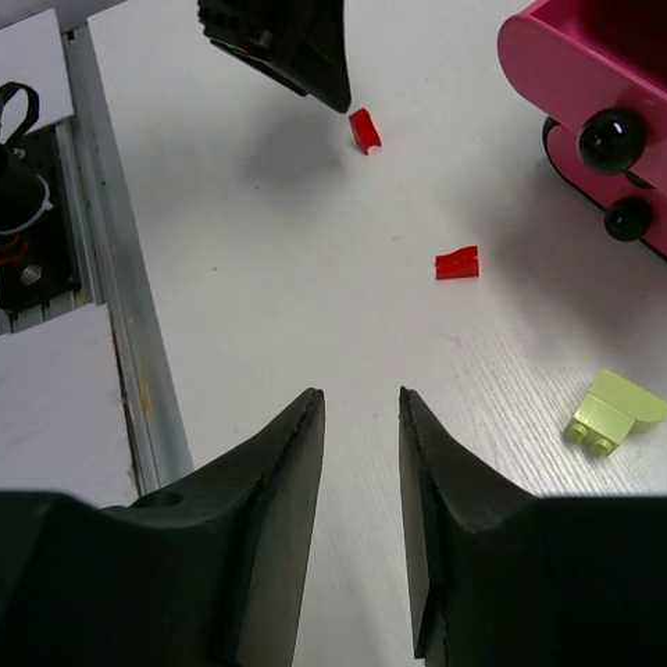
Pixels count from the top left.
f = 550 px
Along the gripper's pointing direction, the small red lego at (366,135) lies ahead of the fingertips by 0.350 m.
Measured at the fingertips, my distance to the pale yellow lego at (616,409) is 0.229 m.
